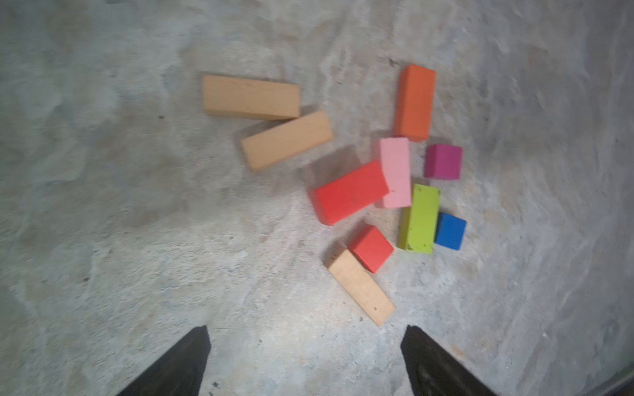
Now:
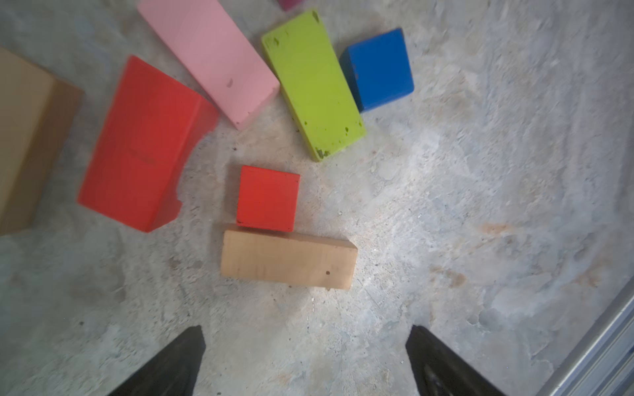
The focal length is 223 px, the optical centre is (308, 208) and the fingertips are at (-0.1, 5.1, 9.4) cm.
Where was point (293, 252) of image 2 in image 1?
[367, 284]
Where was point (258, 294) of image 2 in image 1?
[326, 294]
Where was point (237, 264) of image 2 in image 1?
[339, 270]
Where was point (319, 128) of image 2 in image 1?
[415, 235]
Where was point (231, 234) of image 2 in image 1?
[348, 253]
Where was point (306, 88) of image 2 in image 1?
[419, 215]
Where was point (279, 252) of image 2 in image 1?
[361, 280]
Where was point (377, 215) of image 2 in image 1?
[407, 297]
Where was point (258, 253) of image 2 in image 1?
[352, 272]
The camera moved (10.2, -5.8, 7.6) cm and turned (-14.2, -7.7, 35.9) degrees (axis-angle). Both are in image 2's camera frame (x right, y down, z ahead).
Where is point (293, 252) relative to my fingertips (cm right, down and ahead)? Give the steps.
Same point in image 1: (367, 284)
Lens distortion: small
Corrected for the turn = (367, 284) rotated by (14.2, 7.7, -35.9) degrees = (414, 173)
Parallax in x = 414 - 293 = 121 px
Pixels from centre = 414 - 308 = 106 px
Depth = (focal length * move right - pixels from centre * move ahead) / parallax = (223 * 10.2 - 106 * 7.6) / 121 = (2274.6 - 805.6) / 121 = 1469 / 121 = 12.1 cm
Right of the camera: about -0.8 cm
Down from the camera: about 2.2 cm
Offset = (right, down, depth) - fingertips = (-0.8, 2.2, 12.1) - (-0.1, 5.1, 9.4) = (-0.7, -2.9, 2.7) cm
If I closed now, would that point be between the fingertips? no
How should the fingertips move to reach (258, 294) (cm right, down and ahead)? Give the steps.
Same point in image 1: (326, 294)
Lens distortion: small
Corrected for the turn = (326, 294) rotated by (14.2, 7.7, -35.9) degrees = (383, 205)
Parallax in x = 383 - 258 = 125 px
Pixels from centre = 383 - 308 = 75 px
Depth = (focal length * move right - pixels from centre * move ahead) / parallax = (223 * 10.2 - 75 * 7.6) / 125 = (2274.6 - 570) / 125 = 1704.6 / 125 = 13.6 cm
Right of the camera: about -3.1 cm
Down from the camera: about 4.8 cm
Offset = (right, down, depth) - fingertips = (-3.1, 4.8, 13.6) - (-0.1, 5.1, 9.4) = (-3.0, -0.3, 4.2) cm
If I closed now, would that point be between the fingertips? no
